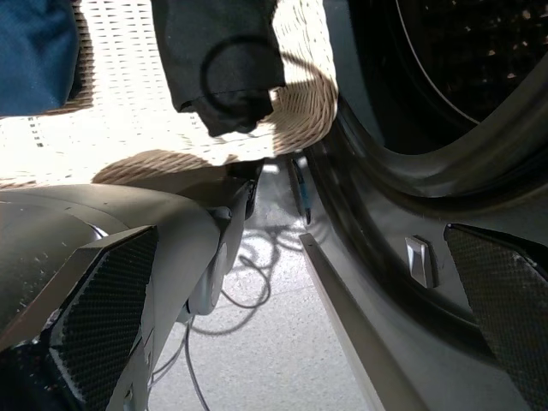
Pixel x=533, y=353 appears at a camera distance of 0.068 m.
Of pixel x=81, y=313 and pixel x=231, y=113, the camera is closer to pixel x=81, y=313.
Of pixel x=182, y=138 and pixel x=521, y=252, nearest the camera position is pixel x=521, y=252.
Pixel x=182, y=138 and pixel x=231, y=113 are 0.043 m apart.
